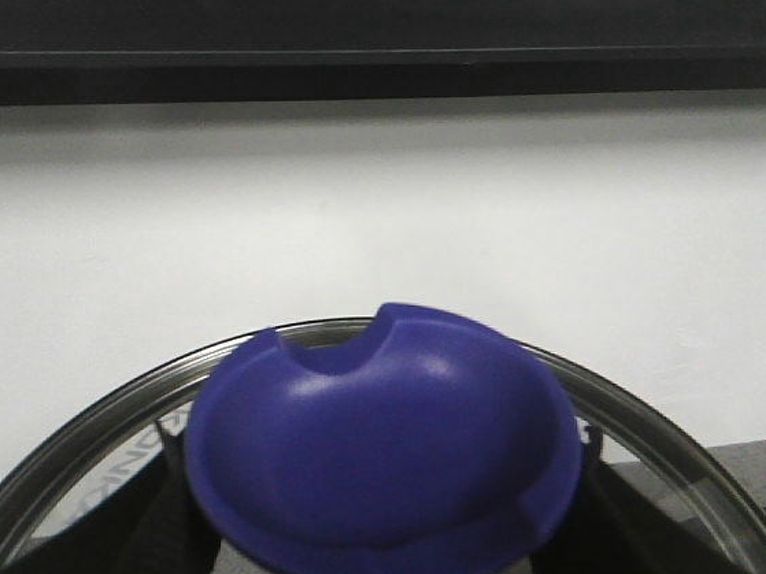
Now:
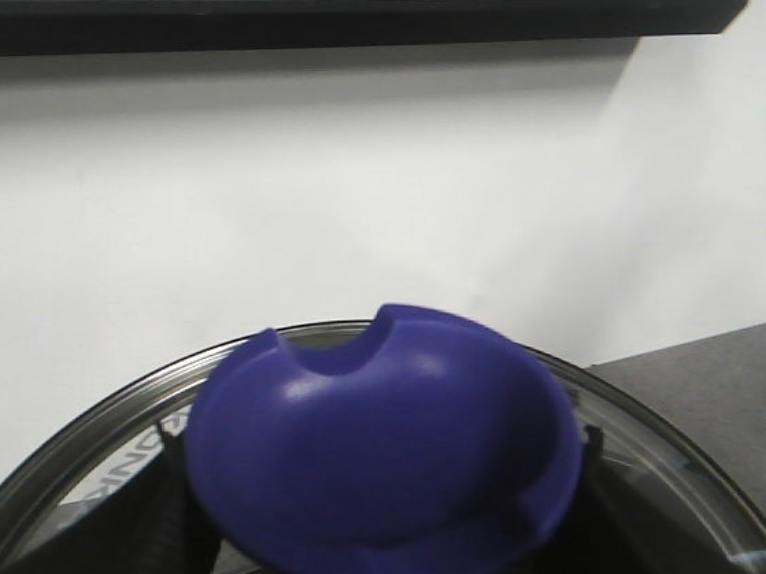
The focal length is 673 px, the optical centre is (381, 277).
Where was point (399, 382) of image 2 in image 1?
moved
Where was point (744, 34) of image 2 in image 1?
out of view
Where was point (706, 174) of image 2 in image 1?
out of view
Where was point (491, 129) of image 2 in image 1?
[719, 179]
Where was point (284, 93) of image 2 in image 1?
[515, 139]
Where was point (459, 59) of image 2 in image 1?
[694, 108]
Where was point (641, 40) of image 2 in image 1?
out of view
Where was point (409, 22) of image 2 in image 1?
[661, 74]
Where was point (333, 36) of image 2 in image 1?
[583, 87]
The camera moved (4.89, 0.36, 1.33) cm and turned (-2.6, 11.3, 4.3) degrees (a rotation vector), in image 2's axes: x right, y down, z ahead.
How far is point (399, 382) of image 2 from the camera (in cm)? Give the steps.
In image 1: it moved, so can't triangulate
Depth by eye ≈ 11.3 cm
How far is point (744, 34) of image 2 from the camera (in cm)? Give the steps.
In image 1: out of view, so can't triangulate
Depth by eye ≈ 51.7 cm
